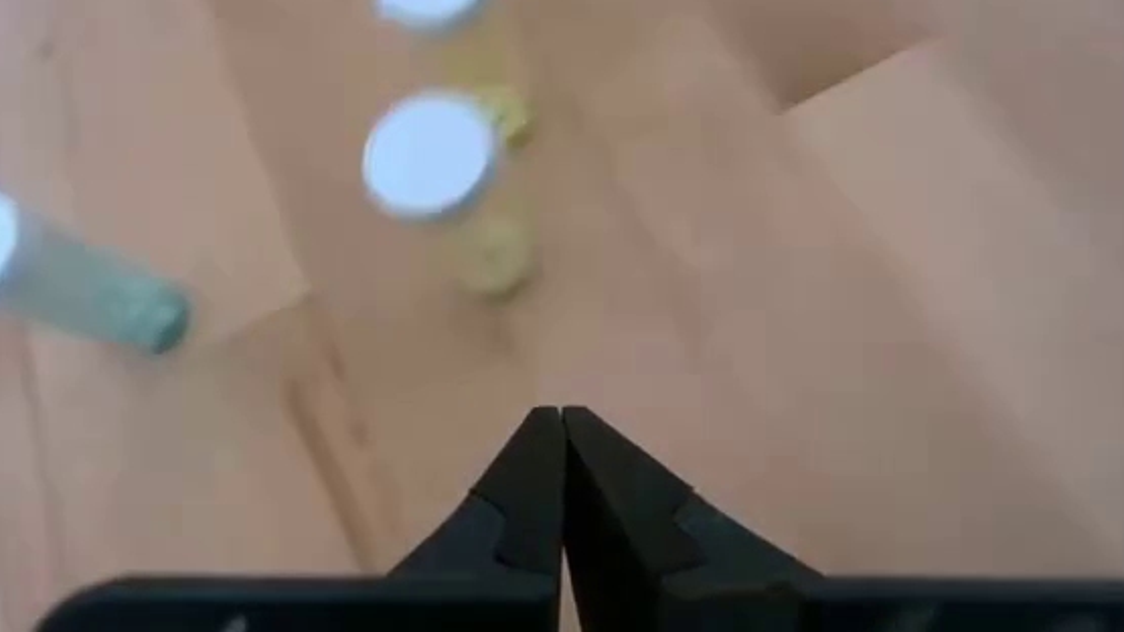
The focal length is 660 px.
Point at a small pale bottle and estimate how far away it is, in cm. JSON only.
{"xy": [1, 260], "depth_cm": 14.4}
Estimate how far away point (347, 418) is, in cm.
18.3
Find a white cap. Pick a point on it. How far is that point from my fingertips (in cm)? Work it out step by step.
Where the fingertips would meet: pixel (567, 427), depth ≈ 10.9 cm
White cap: pixel (432, 142), depth ≈ 13.1 cm
Forward = object depth - fingertip depth = 13.1 - 10.9 = 2.2 cm
Right of the fingertips ≈ -2.5 cm
Down from the fingertips ≈ -5.3 cm
Straight-line distance = sqrt(forward^2 + right^2 + down^2) = sqrt(2.2^2 + (-2.5)^2 + (-5.3)^2) = 6.3 cm
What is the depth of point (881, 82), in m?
0.181
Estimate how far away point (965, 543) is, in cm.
14.6
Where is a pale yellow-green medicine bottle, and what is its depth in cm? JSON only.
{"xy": [436, 1], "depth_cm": 14.1}
